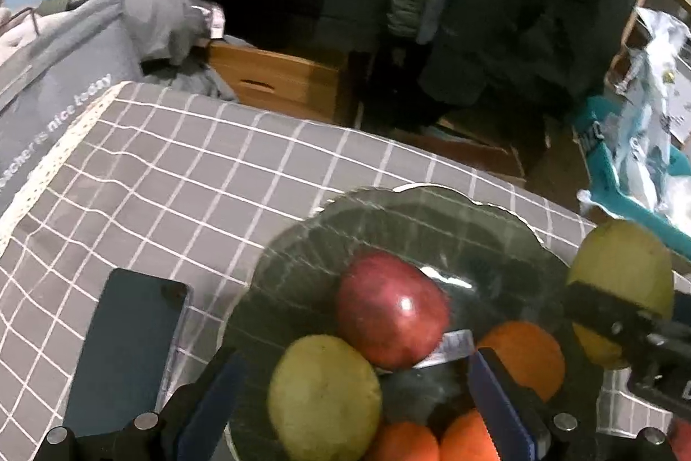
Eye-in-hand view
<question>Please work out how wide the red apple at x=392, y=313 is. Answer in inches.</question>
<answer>Maybe 2.6 in.</answer>
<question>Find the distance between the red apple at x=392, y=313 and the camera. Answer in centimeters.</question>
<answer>Looks like 17.9 cm.</answer>
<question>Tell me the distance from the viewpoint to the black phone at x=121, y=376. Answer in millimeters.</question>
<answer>Around 185 mm.</answer>
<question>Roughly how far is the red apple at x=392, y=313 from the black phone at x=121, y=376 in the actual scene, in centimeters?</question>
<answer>Just about 18.5 cm.</answer>
